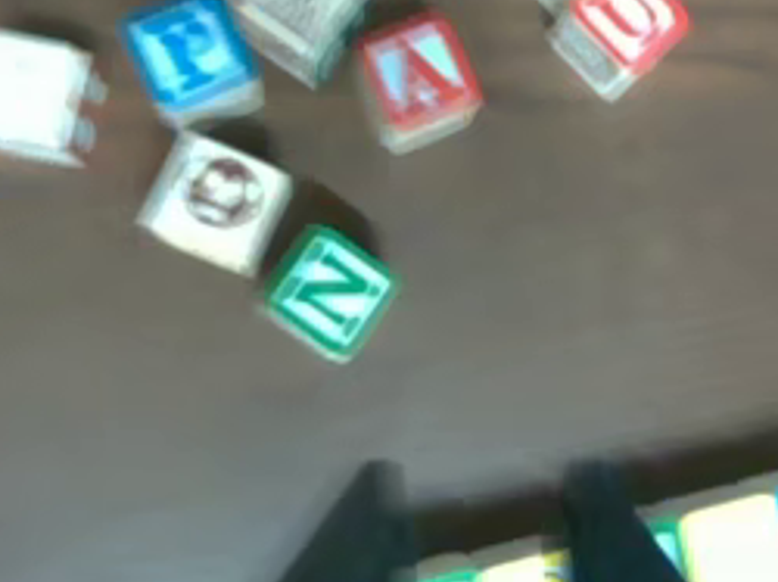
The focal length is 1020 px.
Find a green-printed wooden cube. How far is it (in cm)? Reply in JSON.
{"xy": [334, 284], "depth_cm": 29.4}
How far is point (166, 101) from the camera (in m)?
0.296
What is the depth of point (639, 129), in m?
0.352
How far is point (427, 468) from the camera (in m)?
0.315
